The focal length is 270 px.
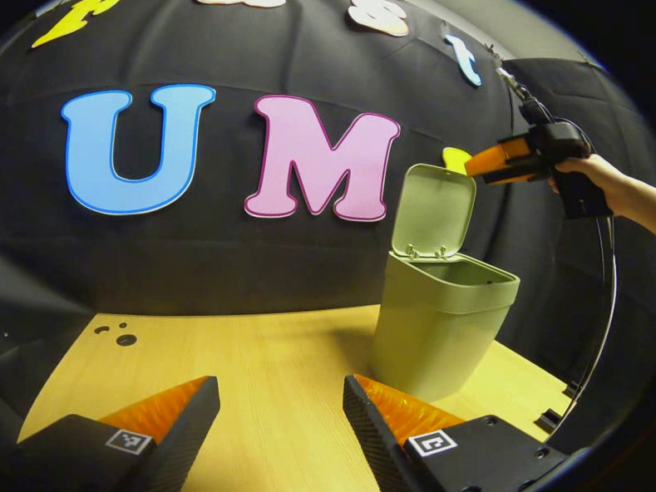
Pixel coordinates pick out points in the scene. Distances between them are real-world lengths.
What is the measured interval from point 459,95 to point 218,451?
1.12m

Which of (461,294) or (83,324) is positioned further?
(83,324)

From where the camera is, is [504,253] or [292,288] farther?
[504,253]

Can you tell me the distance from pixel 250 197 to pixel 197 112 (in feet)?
0.74

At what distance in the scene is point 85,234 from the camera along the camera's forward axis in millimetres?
373

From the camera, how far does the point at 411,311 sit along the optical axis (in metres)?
0.41

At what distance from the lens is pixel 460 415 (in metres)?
0.35

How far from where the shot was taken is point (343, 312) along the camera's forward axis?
2.464ft

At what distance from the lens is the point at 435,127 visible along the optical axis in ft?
2.10

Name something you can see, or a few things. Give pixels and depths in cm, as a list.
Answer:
- wooden table (262,355): 49.5 cm

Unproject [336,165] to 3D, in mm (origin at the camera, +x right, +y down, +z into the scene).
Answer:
(23, -199, 562)

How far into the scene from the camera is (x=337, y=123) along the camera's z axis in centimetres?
53.0

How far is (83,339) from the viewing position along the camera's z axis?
36.4 centimetres

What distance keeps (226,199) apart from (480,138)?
2.763 feet

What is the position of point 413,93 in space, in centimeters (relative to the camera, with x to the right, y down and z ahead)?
(25.4, -46.8, 58.8)

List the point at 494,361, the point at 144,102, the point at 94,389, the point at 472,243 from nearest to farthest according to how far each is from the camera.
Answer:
the point at 94,389 → the point at 144,102 → the point at 494,361 → the point at 472,243

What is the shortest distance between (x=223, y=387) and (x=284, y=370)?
0.13m

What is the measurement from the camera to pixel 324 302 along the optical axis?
0.71 meters
